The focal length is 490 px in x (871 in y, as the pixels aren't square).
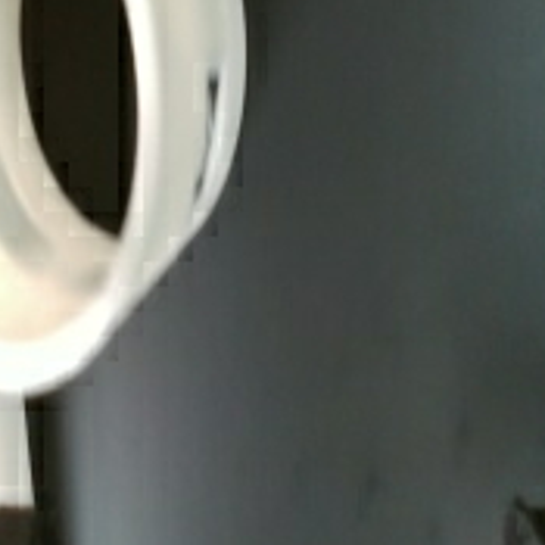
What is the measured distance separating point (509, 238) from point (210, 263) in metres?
0.120

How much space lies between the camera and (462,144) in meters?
0.197

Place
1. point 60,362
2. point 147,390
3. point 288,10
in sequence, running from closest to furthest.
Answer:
1. point 60,362
2. point 288,10
3. point 147,390

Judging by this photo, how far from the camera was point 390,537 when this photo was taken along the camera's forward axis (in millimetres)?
223

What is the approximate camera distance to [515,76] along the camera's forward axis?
0.193 m

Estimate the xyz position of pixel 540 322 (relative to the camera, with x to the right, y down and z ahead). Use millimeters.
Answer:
(110, 12, 210)

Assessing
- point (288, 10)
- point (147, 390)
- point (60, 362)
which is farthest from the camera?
point (147, 390)

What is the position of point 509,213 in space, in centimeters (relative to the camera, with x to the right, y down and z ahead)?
(9.4, -1.3, 20.2)

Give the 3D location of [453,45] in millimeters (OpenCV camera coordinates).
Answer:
(68, -48, 191)

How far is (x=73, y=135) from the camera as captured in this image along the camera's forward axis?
7.55 inches

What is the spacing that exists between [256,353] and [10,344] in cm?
11.1

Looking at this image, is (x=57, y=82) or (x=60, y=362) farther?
(x=57, y=82)

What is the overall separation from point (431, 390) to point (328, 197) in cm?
6.5

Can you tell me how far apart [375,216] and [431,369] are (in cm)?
4.5

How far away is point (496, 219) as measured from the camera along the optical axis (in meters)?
0.202

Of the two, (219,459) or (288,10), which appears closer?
(288,10)

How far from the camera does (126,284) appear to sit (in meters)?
0.103

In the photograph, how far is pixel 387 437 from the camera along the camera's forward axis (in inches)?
8.49

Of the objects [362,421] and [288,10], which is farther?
[362,421]

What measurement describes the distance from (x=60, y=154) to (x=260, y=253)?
0.271 feet

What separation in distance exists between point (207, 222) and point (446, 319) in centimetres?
10.2

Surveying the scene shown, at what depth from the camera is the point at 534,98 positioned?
19.5 cm

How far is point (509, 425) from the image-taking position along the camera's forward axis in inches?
8.52
